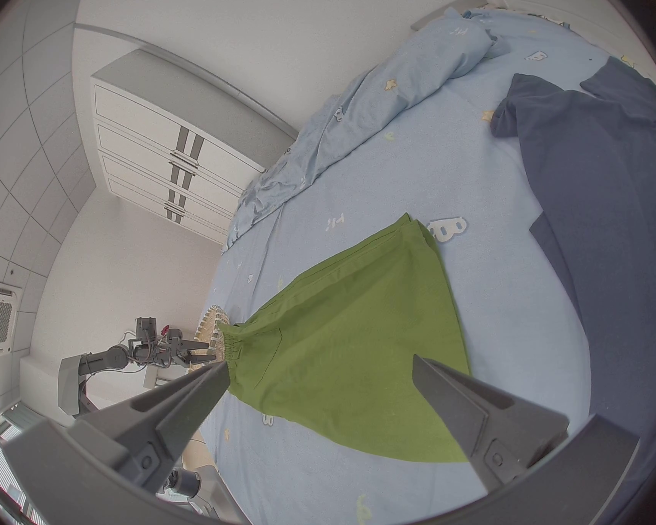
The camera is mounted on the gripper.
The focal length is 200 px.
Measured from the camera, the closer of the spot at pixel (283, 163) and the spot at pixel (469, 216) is the spot at pixel (469, 216).
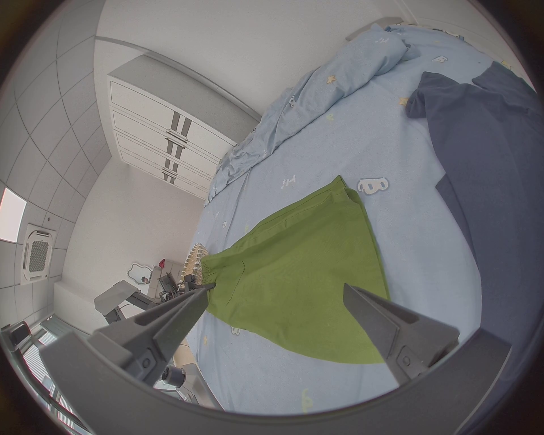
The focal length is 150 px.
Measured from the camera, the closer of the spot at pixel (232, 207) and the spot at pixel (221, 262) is the spot at pixel (221, 262).
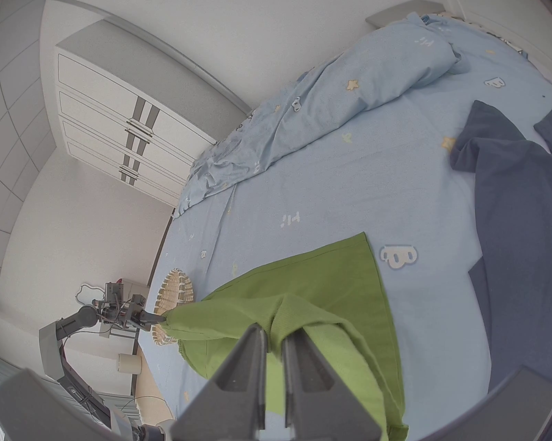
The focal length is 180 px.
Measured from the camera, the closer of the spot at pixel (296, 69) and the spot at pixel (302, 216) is the spot at pixel (302, 216).
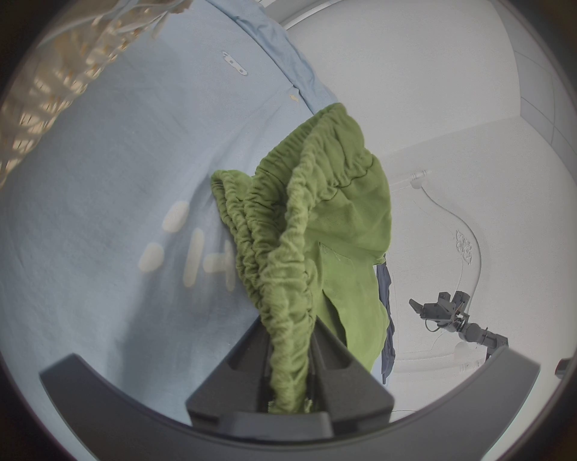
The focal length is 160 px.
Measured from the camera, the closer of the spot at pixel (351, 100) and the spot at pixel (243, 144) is the spot at pixel (243, 144).
